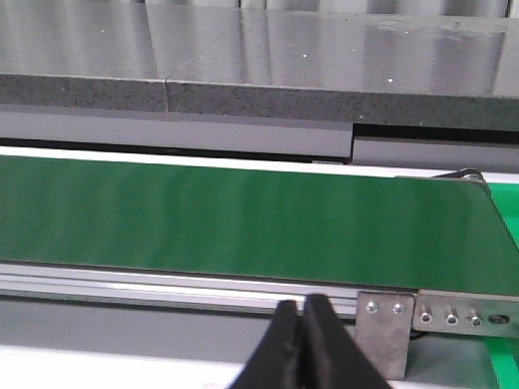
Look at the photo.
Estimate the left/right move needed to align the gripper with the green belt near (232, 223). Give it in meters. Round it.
0.05 meters to the left
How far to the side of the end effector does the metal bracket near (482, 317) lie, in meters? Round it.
0.10 meters to the right
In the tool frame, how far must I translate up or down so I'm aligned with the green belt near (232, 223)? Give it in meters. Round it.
0.07 meters down
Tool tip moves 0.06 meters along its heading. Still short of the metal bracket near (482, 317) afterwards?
yes
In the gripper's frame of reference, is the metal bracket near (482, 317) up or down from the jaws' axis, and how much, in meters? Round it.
0.09 meters down
